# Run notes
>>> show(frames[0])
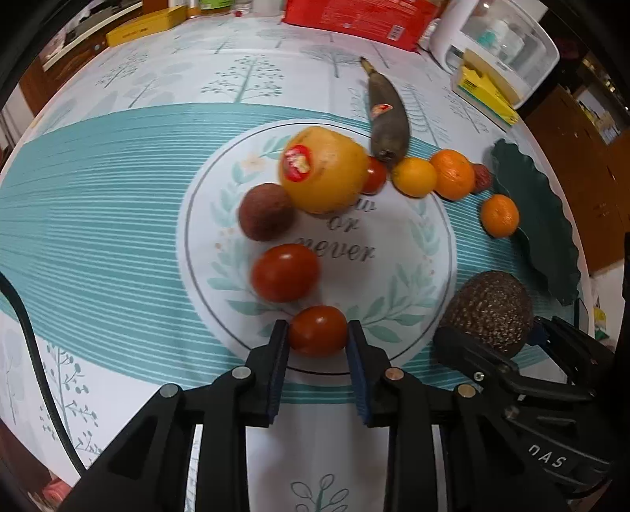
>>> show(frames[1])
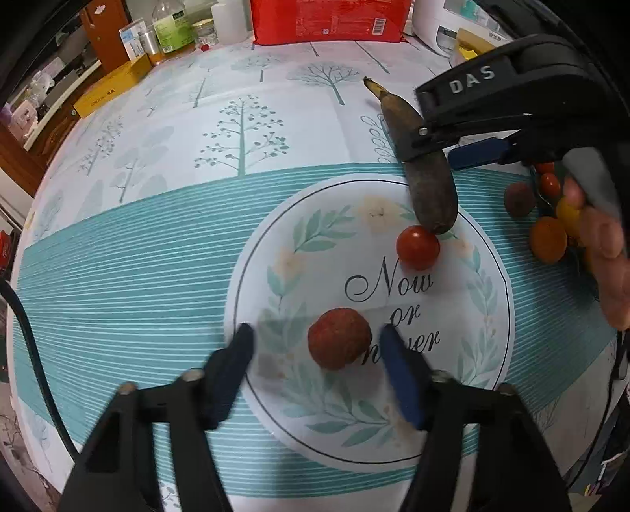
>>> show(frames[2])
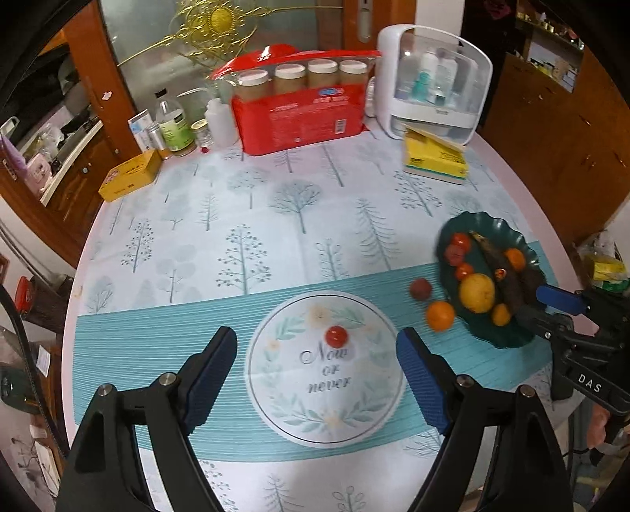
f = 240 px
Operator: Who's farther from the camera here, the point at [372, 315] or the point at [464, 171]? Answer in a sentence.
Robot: The point at [464, 171], it's more distant.
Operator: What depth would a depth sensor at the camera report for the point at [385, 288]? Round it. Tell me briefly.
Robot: Close to 32 centimeters.
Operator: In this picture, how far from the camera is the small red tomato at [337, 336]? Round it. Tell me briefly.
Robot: Looks like 27 centimeters.
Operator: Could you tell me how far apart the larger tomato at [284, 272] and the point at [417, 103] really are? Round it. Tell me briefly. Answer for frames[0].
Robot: Around 29 centimeters, point to point.
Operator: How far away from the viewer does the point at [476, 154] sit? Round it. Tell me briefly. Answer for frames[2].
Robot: Estimated at 48 centimeters.
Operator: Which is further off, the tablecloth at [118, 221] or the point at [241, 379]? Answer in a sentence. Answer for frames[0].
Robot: The tablecloth at [118, 221] is more distant.
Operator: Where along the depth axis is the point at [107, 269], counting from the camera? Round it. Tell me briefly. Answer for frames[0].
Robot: Roughly 11 centimeters.
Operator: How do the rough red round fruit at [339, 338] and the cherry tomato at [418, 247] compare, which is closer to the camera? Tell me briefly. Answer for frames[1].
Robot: Looks like the rough red round fruit.
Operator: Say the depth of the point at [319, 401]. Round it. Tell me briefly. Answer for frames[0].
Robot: About 12 centimeters from the camera.
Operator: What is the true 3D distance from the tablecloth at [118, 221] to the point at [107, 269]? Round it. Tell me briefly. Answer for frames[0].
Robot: Roughly 3 centimeters.
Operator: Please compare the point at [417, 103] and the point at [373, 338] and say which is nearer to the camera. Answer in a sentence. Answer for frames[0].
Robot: The point at [373, 338] is closest.
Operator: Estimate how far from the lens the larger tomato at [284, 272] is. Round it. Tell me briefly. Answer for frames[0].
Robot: 11 centimeters from the camera.
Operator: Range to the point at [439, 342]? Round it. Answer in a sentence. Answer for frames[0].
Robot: It's roughly 12 centimeters from the lens.
